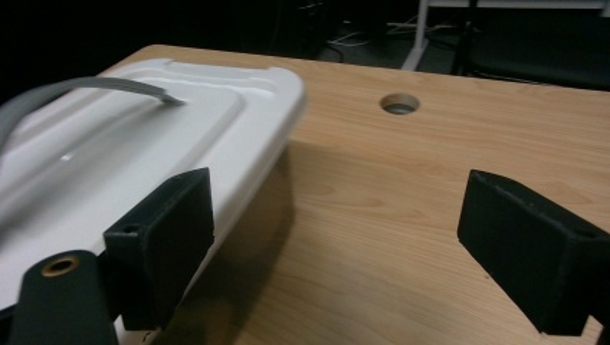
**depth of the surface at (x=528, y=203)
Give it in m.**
0.072

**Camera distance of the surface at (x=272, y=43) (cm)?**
151.2

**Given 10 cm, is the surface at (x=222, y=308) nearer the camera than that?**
no

